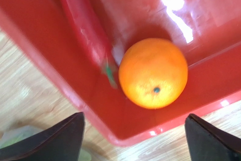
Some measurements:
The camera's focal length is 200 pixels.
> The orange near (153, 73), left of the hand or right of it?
Right.
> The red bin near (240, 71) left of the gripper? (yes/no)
No.
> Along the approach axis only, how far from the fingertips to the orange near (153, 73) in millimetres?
56 millimeters.
